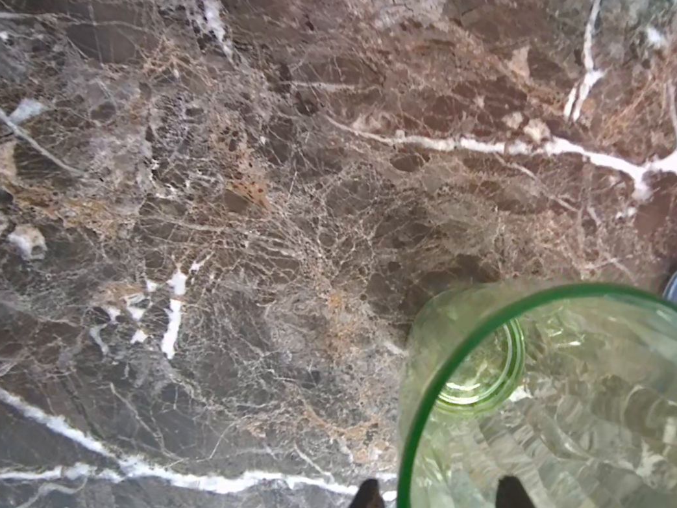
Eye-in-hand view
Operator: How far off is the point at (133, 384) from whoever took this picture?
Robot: approximately 237 mm
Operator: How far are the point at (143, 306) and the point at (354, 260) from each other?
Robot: approximately 101 mm
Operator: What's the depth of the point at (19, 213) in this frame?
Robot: approximately 242 mm
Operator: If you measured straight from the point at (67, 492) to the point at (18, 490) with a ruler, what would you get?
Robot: approximately 21 mm
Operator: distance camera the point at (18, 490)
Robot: approximately 242 mm
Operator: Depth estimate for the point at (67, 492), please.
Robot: approximately 240 mm
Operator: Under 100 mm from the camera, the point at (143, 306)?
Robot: no
